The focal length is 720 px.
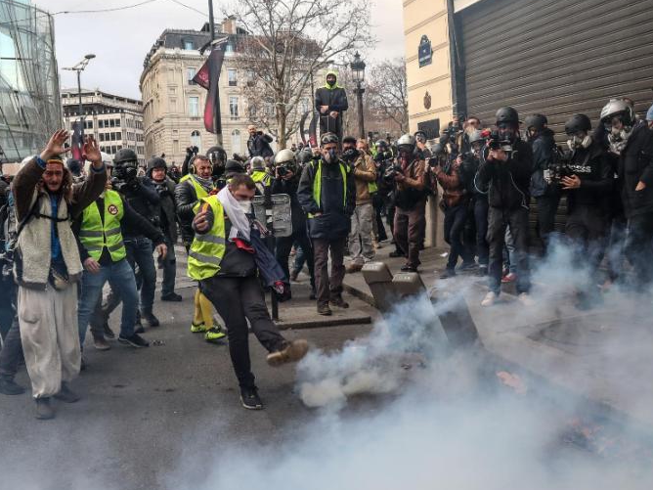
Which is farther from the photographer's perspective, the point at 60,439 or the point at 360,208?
the point at 360,208

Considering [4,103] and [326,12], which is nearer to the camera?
[326,12]

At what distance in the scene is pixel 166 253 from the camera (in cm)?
689

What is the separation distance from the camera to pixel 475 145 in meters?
8.81

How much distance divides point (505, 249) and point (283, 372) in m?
3.71

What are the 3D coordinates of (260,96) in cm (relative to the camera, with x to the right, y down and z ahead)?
(-301, -678, 3282)

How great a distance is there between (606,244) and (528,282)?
2.59ft

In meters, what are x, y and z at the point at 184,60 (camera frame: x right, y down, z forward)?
(-14.67, -19.06, 74.16)

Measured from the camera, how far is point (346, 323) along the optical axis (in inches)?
282

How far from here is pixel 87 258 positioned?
5681mm

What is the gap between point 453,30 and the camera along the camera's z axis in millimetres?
11927

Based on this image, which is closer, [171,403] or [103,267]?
[171,403]

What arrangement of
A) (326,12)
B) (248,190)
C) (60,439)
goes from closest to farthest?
1. (60,439)
2. (248,190)
3. (326,12)

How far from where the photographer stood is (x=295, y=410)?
4.71 m

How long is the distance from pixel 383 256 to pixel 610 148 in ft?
16.7

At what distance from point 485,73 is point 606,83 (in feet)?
9.74

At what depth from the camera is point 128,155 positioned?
7.48 meters

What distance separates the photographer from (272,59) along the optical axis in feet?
91.5

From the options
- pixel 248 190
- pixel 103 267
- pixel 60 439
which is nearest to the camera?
pixel 60 439

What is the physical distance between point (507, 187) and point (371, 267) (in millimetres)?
2711

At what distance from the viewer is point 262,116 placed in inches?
1490

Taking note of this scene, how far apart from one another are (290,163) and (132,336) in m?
2.64

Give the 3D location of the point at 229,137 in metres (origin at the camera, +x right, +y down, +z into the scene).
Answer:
(-9.81, -10.85, 72.72)
